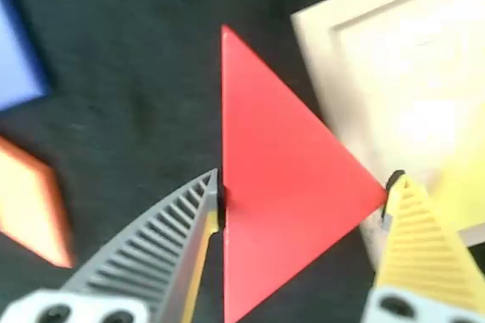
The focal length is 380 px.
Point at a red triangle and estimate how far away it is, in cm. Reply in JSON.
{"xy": [299, 191], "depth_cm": 11.6}
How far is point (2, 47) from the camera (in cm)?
15.6
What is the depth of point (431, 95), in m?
0.159
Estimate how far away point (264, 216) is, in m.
0.119
